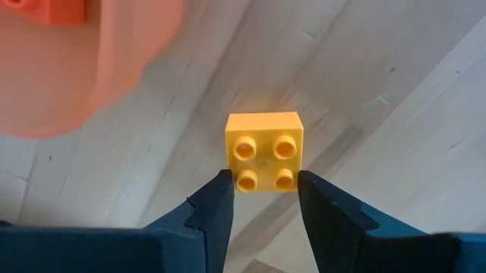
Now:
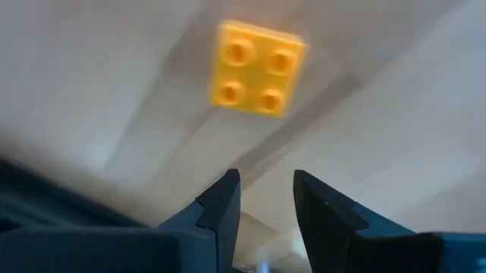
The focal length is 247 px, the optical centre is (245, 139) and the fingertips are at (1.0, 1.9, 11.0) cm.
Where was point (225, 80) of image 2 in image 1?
[242, 173]
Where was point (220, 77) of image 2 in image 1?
[236, 169]
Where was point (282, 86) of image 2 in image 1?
[291, 164]
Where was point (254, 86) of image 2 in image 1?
[266, 171]
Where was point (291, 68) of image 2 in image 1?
[297, 151]
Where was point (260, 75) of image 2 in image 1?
[270, 161]
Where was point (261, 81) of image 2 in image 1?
[272, 165]
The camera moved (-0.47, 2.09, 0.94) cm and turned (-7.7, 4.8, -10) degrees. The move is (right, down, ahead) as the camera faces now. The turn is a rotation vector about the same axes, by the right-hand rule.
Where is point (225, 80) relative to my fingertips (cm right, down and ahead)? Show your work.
In image 1: (242, 173)
Lens distortion: small
With the camera's turn undone = (242, 173) rotated by (7.7, -4.8, 10) degrees = (218, 137)
Disparity in y = 137 - 80 = 57 px
Pixels from centre = 137 - 139 = -2 px
Depth = (focal length * move down - pixels from centre * move ahead) / disparity = (247 * 2.09 - (-2) * 0.94) / 57 = (516.23 - (-1.88)) / 57 = 518.11 / 57 = 9.1 cm
Right of the camera = (x - centre x) * depth / focal length = (225 - 245) * 9.1 / 247 = -0.7 cm
Down from the camera = (y - centre y) * depth / focal length = (80 - 139) * 9.1 / 247 = -2.2 cm
Offset = (right, down, depth) - fingertips = (-0.7, -2.2, 9.1) - (1.0, 1.9, 11.0) = (-1.7, -4.1, -1.9) cm
Would closing now pinch that exact spot? no
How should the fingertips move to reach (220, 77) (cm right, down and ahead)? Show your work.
In image 1: (236, 169)
Lens distortion: small
With the camera's turn undone = (236, 169) rotated by (7.7, -4.8, 10) degrees = (213, 132)
Disparity in y = 132 - 77 = 55 px
Pixels from centre = 132 - 139 = -7 px
Depth = (focal length * move down - pixels from centre * move ahead) / disparity = (247 * 2.09 - (-7) * 0.94) / 55 = (516.23 - (-6.58)) / 55 = 522.81 / 55 = 9.5 cm
Right of the camera = (x - centre x) * depth / focal length = (220 - 245) * 9.5 / 247 = -1.0 cm
Down from the camera = (y - centre y) * depth / focal length = (77 - 139) * 9.5 / 247 = -2.4 cm
Offset = (right, down, depth) - fingertips = (-1.0, -2.4, 9.5) - (1.0, 1.9, 11.0) = (-2.0, -4.3, -1.5) cm
Would closing now pinch that exact spot? no
